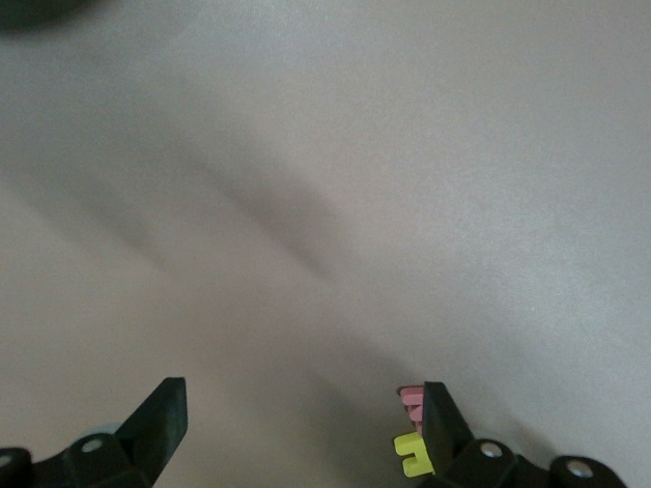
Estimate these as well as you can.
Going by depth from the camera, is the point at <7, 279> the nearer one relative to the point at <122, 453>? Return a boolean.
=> False
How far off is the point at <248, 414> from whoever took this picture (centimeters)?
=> 27.7 centimeters
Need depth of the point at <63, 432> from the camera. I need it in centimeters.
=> 28.8 centimeters
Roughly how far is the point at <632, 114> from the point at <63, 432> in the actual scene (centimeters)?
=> 41.9 centimeters
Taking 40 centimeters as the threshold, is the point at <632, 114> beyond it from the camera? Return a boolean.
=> False
